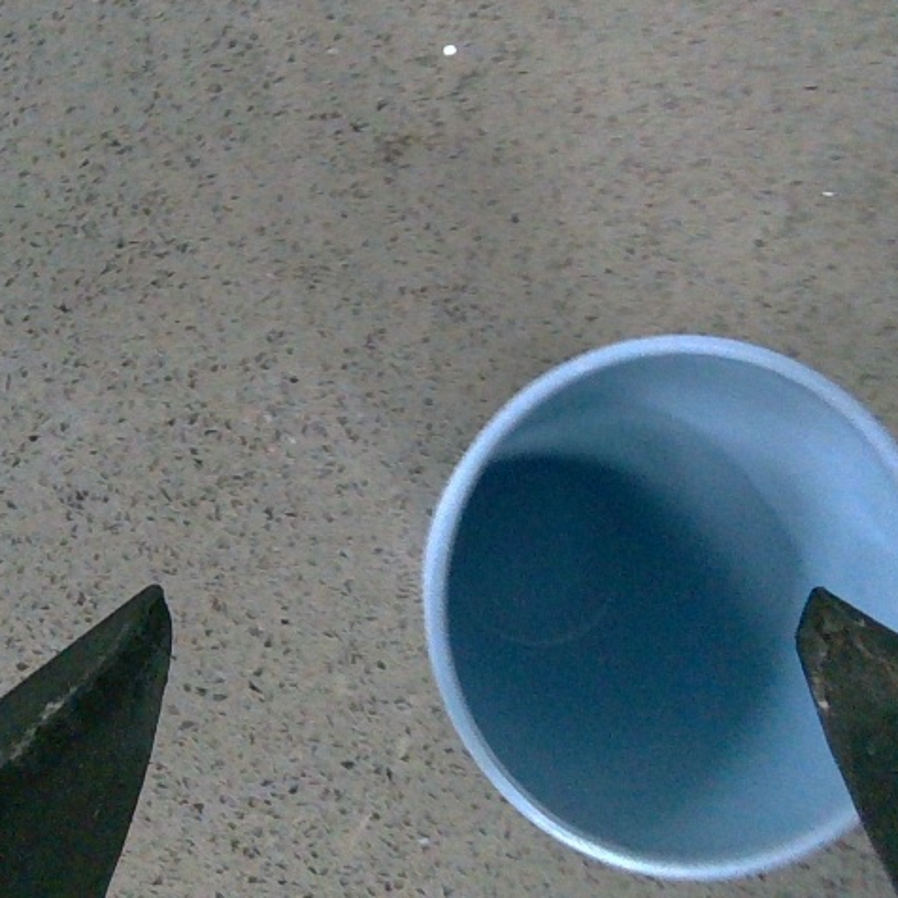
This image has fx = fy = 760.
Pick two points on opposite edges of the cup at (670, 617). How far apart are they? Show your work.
Physical size ≈ 7.6 cm
Edge pixels: (553, 835), (806, 366)
Size in pixels = √((806 − 553)² + (835 − 366)²) = 533 px
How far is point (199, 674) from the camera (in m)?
0.20
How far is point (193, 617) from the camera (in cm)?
20.2
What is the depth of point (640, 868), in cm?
10.1
